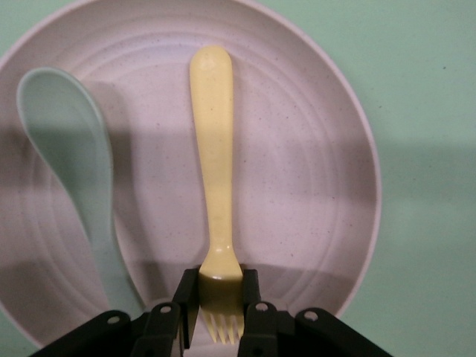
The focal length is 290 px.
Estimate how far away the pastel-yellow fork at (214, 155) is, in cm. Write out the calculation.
Actual size ≈ 15.2 cm
Opposite edges: (210, 45), (223, 342)
Size in pixels = sqrt((223 - 210)^2 + (342 - 45)^2) = 297 px
Distance from the camera = focal length * actual size / size in pixels = 290 * 15.2 / 297 = 14.8 cm
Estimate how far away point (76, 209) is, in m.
0.149
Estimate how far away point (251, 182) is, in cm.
15.8
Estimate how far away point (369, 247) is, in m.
0.152
